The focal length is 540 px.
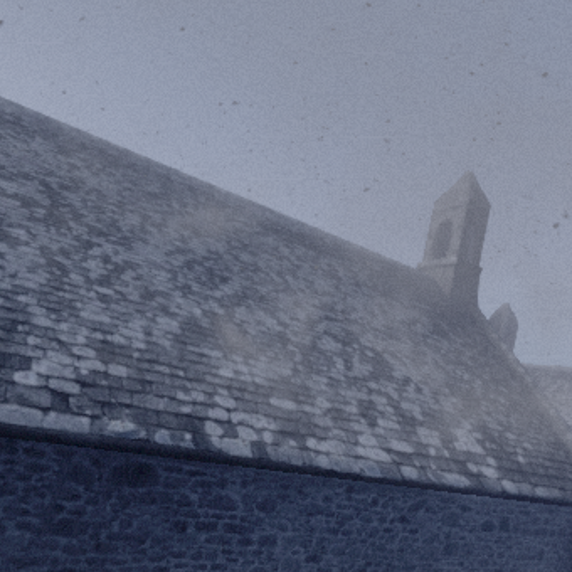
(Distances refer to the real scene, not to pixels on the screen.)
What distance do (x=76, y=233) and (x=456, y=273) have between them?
12763mm

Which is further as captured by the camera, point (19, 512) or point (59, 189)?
point (59, 189)

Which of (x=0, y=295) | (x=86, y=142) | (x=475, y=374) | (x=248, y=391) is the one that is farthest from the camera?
(x=475, y=374)

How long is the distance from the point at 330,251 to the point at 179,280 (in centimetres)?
648

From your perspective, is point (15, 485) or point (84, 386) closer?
point (15, 485)

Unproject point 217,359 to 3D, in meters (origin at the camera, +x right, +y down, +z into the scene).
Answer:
(-1.20, 1.36, 9.50)

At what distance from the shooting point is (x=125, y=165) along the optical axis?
1389 centimetres

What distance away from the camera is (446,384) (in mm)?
13361

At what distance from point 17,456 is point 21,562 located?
1.38 m

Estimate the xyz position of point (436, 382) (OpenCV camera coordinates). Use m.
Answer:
(3.77, 2.49, 13.15)

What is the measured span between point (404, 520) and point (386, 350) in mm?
4451

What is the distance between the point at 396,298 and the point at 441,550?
761 centimetres

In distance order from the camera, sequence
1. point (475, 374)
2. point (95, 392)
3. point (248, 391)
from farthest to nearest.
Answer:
point (475, 374)
point (248, 391)
point (95, 392)

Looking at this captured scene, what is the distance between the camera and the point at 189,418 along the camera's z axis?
8028mm

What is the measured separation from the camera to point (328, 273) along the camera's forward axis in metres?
14.9

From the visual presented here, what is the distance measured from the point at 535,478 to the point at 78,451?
10343 mm

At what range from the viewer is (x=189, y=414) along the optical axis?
8083mm

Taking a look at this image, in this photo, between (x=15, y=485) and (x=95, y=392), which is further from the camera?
(x=95, y=392)

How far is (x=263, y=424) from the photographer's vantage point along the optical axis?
8.74 m

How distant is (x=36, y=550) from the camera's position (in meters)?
6.55

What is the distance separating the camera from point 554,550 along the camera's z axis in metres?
11.9

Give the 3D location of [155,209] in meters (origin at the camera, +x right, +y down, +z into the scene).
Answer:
(-2.95, -1.60, 12.82)

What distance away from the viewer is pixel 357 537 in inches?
357
